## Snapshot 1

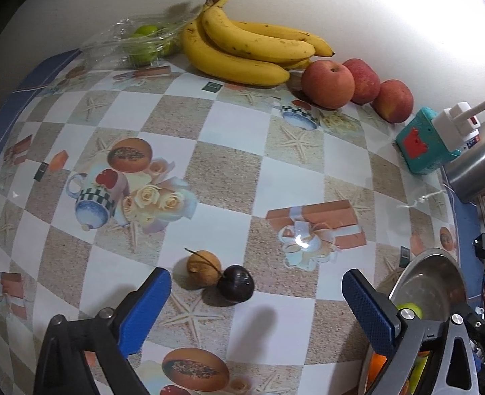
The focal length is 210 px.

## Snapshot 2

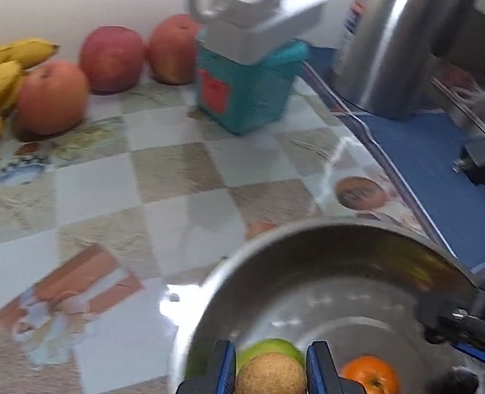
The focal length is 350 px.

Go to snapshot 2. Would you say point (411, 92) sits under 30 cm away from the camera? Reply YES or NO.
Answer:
NO
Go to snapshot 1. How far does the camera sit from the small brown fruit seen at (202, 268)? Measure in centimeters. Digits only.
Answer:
13.1
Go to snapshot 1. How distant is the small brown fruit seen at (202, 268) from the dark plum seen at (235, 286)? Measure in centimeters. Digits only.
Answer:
2.6
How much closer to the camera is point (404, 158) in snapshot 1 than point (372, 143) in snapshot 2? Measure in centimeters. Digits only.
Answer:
10.4
